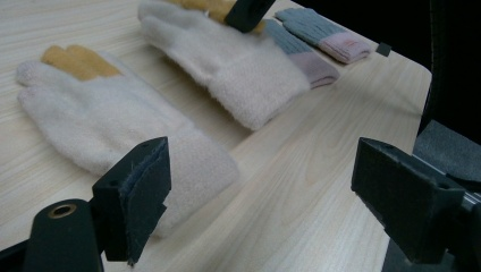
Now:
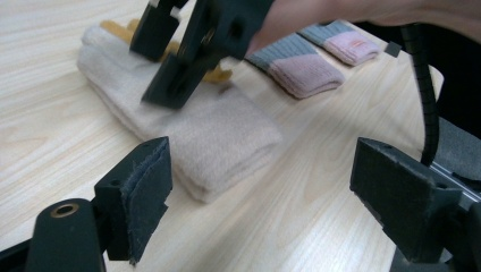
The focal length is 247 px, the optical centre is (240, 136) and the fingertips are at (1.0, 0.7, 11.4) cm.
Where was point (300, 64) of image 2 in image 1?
[296, 61]
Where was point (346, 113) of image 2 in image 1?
[342, 106]
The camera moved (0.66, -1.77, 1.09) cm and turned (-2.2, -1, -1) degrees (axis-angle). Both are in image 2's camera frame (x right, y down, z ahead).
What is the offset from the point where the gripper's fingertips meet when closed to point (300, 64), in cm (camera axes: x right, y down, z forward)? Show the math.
Match in image 1: (296, 61)
Lens distortion: small, but the shift is too small to rely on once the turn is undone
Depth ≈ 27.0 cm
Right of the camera = (x - centre x) × depth / focal length = (300 - 240) × 27.0 / 247 = 6.6 cm
Down from the camera = (y - centre y) × depth / focal length = (64 - 136) × 27.0 / 247 = -7.9 cm
Offset = (right, down, depth) - fingertips = (6.6, -7.9, 27.0) - (1.0, 0.7, 11.4) = (5.6, -8.6, 15.6) cm
If I closed now, would that point be between the fingertips? no
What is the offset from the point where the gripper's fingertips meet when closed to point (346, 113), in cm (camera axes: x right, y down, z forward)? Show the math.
Match in image 1: (342, 106)
Lens distortion: small
With the camera's turn undone = (342, 106) rotated by (2.2, 1, 1) degrees = (348, 98)
Parallax in y = 98 - 113 = -15 px
Pixels from centre = 98 - 136 = -38 px
Depth = (focal length × move down - pixels from centre × move ahead) / parallax = (247 × (-1.77) - (-38) × 1.09) / (-15) = (-437.19 - (-41.42)) / (-15) = -395.77 / (-15) = 26.4 cm
Right of the camera = (x - centre x) × depth / focal length = (346 - 240) × 26.4 / 247 = 11.3 cm
Down from the camera = (y - centre y) × depth / focal length = (113 - 136) × 26.4 / 247 = -2.5 cm
Offset = (right, down, depth) - fingertips = (11.3, -2.5, 26.4) - (1.0, 0.7, 11.4) = (10.3, -3.2, 15.0) cm
If I closed now, would that point be between the fingertips? no
